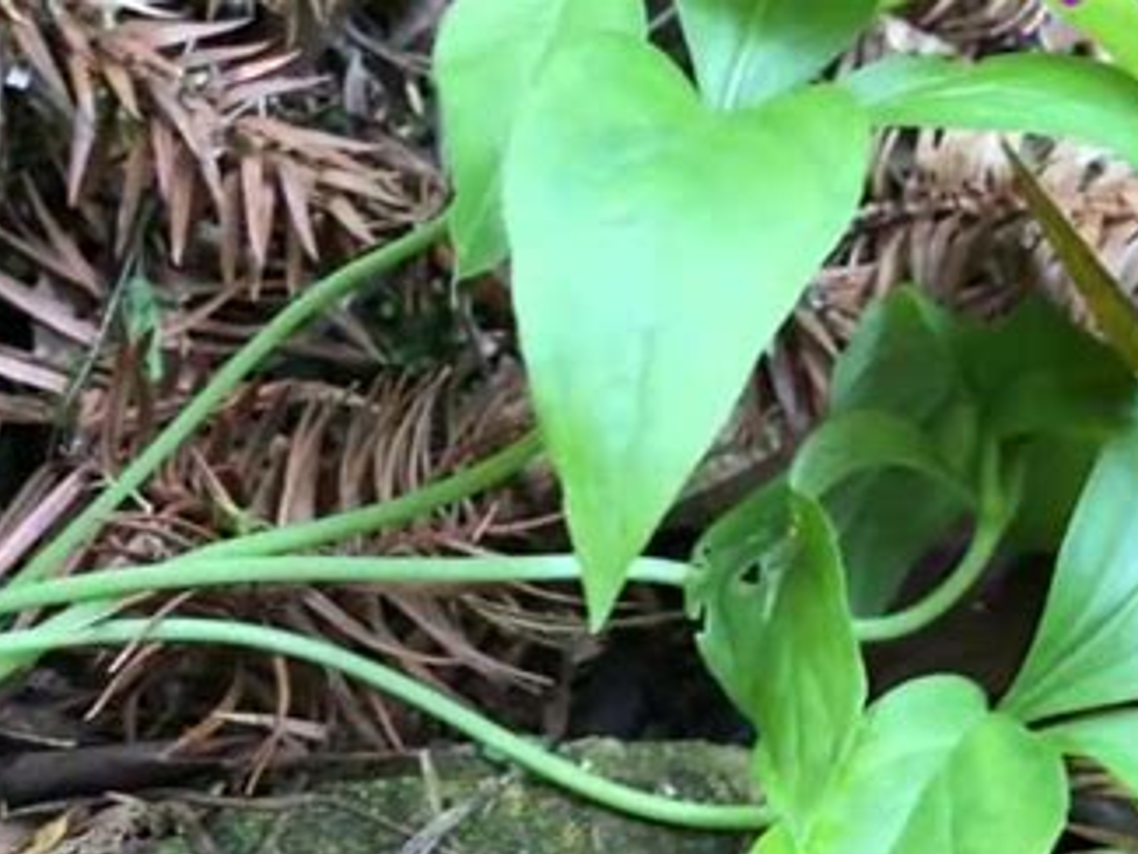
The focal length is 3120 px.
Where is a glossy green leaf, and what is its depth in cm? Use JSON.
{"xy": [660, 271], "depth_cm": 47.7}
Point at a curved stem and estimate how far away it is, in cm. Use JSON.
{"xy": [309, 656], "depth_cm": 60.2}
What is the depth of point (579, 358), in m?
0.473
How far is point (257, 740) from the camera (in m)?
0.641
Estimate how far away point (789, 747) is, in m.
0.564
